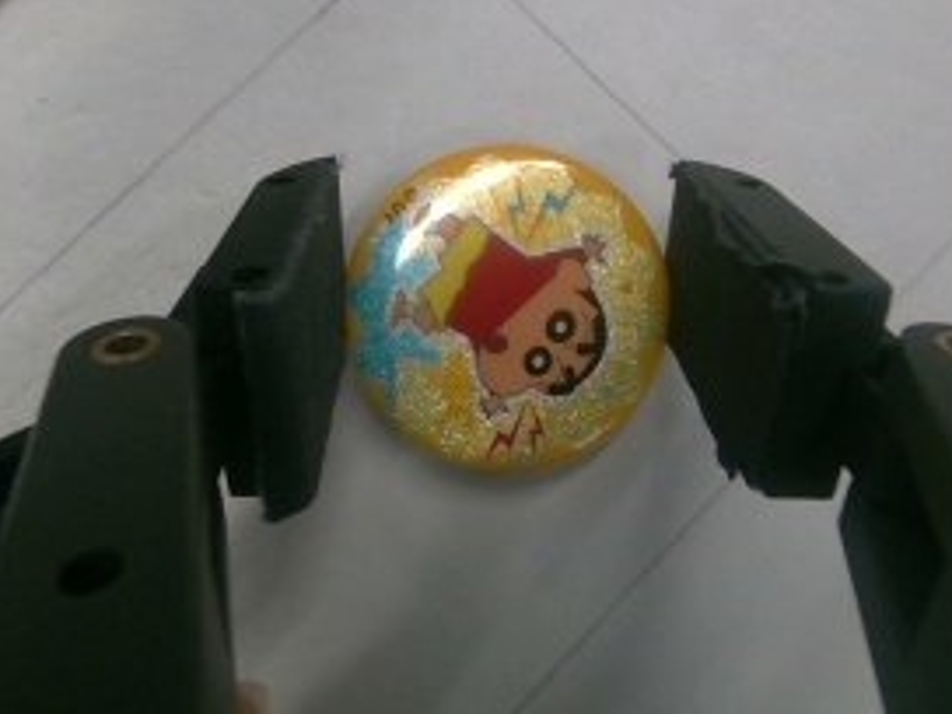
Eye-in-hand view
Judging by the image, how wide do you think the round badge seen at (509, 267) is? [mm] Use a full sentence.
Measured across, the round badge seen at (509, 267) comes to 41 millimetres.
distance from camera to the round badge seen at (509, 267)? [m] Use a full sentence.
The round badge seen at (509, 267) lies at roughly 0.095 metres from the camera.
